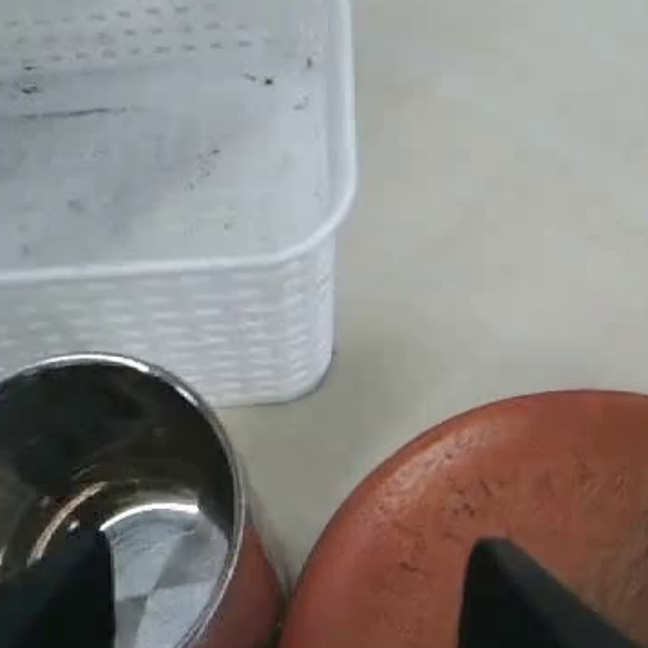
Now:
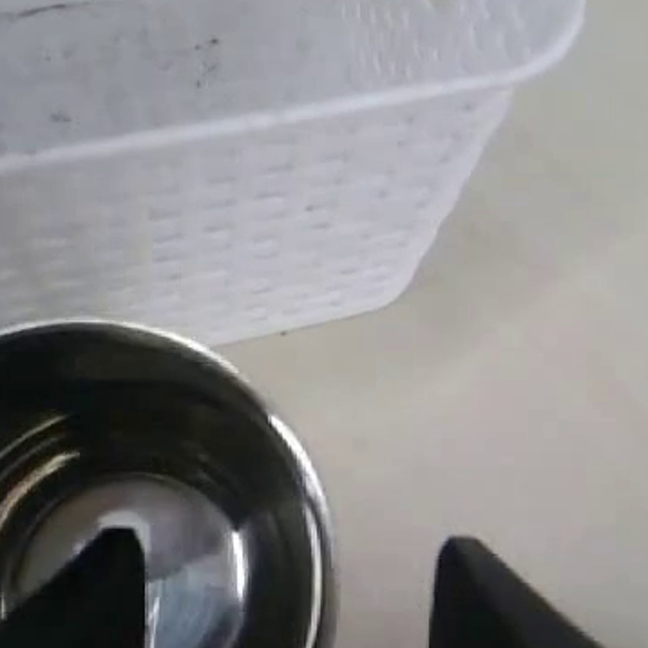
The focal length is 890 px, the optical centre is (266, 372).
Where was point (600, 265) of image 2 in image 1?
[493, 93]
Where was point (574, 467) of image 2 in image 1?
[487, 238]
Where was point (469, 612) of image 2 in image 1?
on the gripper
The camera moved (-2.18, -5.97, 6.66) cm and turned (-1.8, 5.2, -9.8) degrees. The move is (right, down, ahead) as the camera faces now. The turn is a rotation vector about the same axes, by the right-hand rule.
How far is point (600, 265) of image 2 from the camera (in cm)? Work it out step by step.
In image 1: (493, 93)
Lens distortion: small
Without the rotation = (493, 93) rotated by (1.8, -5.2, 9.8) degrees = (456, 104)
Disparity in y = 104 - 265 = -161 px
Pixels from centre = 104 - 372 = -268 px
Depth = (focal length · move down - pixels from centre · move ahead) / disparity = (890 · (-5.97) - (-268) · 6.66) / (-161) = (-5313.3 - (-1784.88)) / (-161) = -3528.42 / (-161) = 21.9 cm
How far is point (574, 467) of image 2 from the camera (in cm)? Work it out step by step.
In image 1: (487, 238)
Lens distortion: small
Without the rotation = (487, 238) rotated by (1.8, -5.2, 9.8) degrees = (426, 245)
Disparity in y = 245 - 467 = -222 px
Pixels from centre = 245 - 372 = -127 px
Depth = (focal length · move down - pixels from centre · move ahead) / disparity = (890 · (-5.97) - (-127) · 6.66) / (-222) = (-5313.3 - (-845.82)) / (-222) = -4467.48 / (-222) = 20.1 cm
